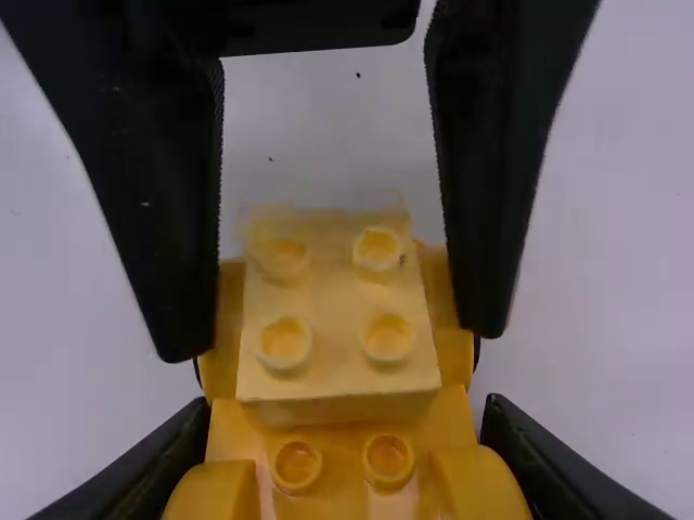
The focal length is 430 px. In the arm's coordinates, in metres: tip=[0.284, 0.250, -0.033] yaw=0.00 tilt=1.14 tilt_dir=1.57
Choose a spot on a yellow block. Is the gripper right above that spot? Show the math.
Yellow block: pixel (370, 363)
Going straight down, the gripper lands at: (351, 420)
Gap right in the picture ≈ 0.004 m
Gap up in the picture ≈ 0.000 m
Picture right, in the arm's axes = (cos(yaw), sin(yaw)) = (cos(0.00), sin(0.00)) = (1.000, 0.000)
Picture up, in the arm's axes = (-sin(yaw), cos(yaw)) = (0.000, 1.000)
Move = gap right × picture right + gap up × picture up = 0.004 × (1.000, 0.000) + 0.000 × (0.000, 1.000) = (0.004, 0.000) m
Goal = tip + move = (0.284, 0.250) + (0.004, 0.000) = (0.288, 0.250) m
Distance to move = √(0.004² + 0.000²) = 0.004 m
Lined up (within 0.02 m)? 0.004 < 0.02, so yes
